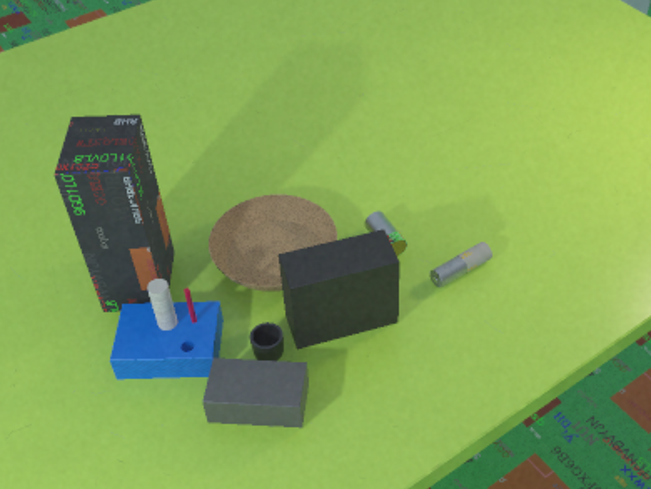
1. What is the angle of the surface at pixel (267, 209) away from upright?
33°
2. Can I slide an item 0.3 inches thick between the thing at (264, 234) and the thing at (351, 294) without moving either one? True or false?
true
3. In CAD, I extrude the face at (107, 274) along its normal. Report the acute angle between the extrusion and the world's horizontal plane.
0°
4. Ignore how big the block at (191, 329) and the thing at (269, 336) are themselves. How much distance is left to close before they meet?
1.3 inches
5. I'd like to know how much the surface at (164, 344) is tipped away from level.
0°
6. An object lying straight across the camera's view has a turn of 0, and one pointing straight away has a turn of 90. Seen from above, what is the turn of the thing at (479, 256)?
34°
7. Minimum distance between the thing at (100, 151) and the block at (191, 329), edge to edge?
0.6 inches
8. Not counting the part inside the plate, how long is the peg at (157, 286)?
2.1 inches
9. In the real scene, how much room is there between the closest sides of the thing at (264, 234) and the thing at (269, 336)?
1.8 inches
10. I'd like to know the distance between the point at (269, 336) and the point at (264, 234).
5.8 inches
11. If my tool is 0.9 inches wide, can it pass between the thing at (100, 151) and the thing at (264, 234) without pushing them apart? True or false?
true
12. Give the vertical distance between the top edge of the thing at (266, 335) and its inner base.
0.9 inches
